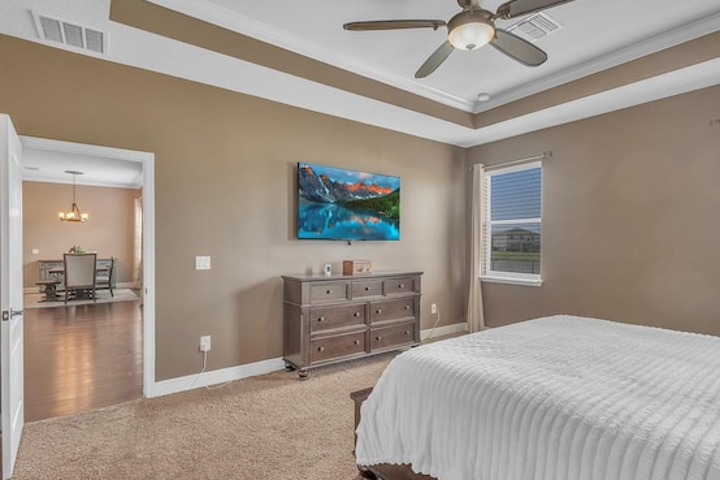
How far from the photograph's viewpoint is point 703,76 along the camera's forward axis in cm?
312

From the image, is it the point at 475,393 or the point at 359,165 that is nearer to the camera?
the point at 475,393

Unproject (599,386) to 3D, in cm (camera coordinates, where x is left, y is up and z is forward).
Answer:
(-90, -55, 140)

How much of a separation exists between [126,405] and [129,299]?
610cm

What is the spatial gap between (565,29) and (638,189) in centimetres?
177

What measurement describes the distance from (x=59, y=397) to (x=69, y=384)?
30 cm

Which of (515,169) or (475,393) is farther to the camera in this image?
(515,169)

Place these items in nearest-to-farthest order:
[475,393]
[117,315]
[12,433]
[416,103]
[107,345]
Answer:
[475,393] < [12,433] < [416,103] < [107,345] < [117,315]

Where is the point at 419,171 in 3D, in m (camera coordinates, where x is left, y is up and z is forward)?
(-0.78, 0.89, 5.02)

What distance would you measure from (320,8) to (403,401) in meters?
2.63

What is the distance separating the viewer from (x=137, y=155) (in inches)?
126

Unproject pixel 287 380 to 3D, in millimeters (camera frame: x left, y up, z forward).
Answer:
(651, -1280, 3528)

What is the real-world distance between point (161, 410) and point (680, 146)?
4.94m

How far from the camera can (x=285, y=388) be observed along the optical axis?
335 cm

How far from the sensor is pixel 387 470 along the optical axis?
185 centimetres

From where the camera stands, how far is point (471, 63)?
139 inches

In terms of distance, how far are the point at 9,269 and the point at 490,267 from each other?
4.81 meters

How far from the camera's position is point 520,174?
4.91 m

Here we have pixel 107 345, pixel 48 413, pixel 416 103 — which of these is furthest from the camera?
pixel 107 345

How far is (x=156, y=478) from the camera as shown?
211cm

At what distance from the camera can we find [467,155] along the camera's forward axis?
18.0ft

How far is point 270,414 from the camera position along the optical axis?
9.35 feet
